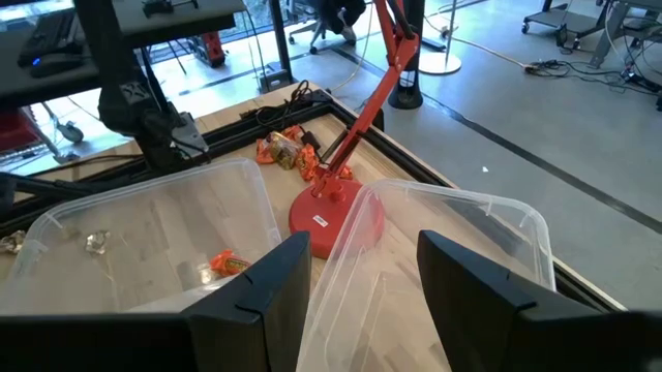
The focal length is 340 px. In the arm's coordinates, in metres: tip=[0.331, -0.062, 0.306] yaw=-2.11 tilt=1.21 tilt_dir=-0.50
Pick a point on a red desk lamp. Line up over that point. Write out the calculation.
Red desk lamp: at (321, 206)
Where the gripper would land: below the picture
Gap right in the picture ≈ -0.062 m
Gap up in the picture ≈ 0.304 m
Picture right, in the arm's axes = (cos(yaw), sin(yaw)) = (cos(-2.11), sin(-2.11)) = (-0.513, -0.858)
Picture up, in the arm's axes = (-sin(yaw), cos(yaw)) = (0.858, -0.513)
Move = gap right × picture right + gap up × picture up = -0.062 × (-0.513, -0.858) + 0.304 × (0.858, -0.513) = (0.293, -0.103) m
New position = tip + move = (0.331, -0.062) + (0.293, -0.103) = (0.624, -0.165) m
Length of the move = √(0.293² + (-0.103)²) = 0.311 m
Lined up before the move (within 0.02 m)? 0.311 ≥ 0.02, so no
